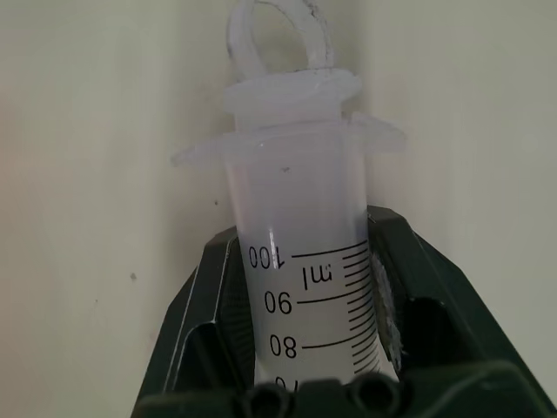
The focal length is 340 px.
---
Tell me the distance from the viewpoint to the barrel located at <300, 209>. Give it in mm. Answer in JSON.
{"value_mm": 76}
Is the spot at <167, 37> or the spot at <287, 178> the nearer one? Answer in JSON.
{"value": "spot at <287, 178>"}
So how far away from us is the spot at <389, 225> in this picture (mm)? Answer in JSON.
{"value_mm": 79}
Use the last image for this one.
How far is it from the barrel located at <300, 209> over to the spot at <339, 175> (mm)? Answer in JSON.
{"value_mm": 12}
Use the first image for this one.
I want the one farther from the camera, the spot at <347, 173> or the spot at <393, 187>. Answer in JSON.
{"value": "spot at <393, 187>"}
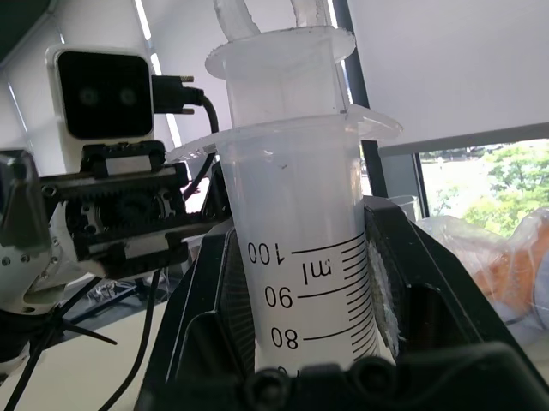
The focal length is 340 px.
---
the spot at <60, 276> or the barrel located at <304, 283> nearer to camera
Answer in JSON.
{"value": "barrel located at <304, 283>"}
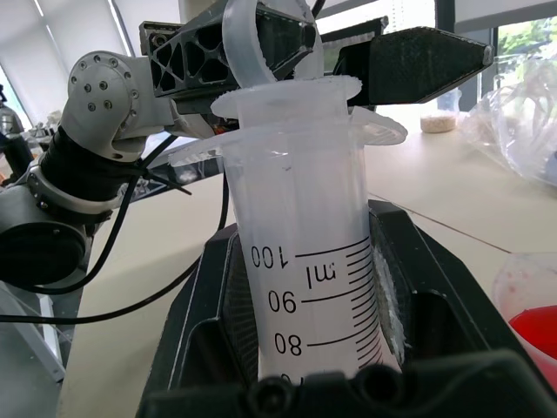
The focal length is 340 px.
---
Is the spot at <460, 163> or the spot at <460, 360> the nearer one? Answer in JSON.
{"value": "spot at <460, 360>"}
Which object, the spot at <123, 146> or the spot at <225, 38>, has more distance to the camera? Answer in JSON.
{"value": "spot at <123, 146>"}
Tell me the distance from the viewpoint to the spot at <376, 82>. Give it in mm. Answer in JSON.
{"value_mm": 122}
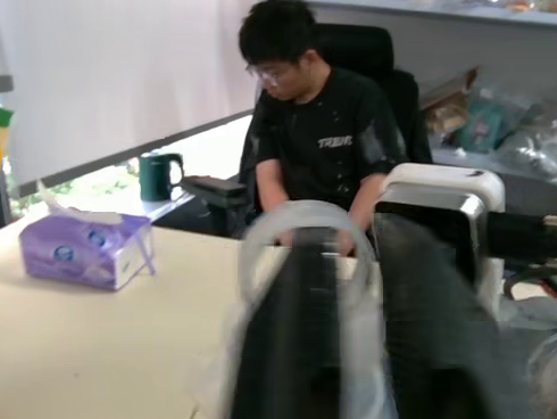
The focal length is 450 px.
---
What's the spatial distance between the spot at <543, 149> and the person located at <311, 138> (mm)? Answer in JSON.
{"value_mm": 729}
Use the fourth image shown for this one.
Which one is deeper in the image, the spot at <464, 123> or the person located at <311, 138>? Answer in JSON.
{"value": "spot at <464, 123>"}
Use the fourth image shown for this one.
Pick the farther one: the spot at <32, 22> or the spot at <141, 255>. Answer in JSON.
{"value": "spot at <32, 22>"}
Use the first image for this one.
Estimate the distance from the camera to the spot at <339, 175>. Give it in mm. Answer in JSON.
{"value_mm": 78}
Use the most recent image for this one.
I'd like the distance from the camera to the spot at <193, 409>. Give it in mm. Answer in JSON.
{"value_mm": 388}
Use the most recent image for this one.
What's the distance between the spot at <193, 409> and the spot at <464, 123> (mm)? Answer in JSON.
{"value_mm": 1308}
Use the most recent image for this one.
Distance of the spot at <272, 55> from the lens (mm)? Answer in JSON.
{"value_mm": 1050}
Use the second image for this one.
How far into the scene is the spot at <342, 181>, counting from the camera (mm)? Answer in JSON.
{"value_mm": 78}
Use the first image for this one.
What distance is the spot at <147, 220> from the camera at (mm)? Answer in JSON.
{"value_mm": 114}
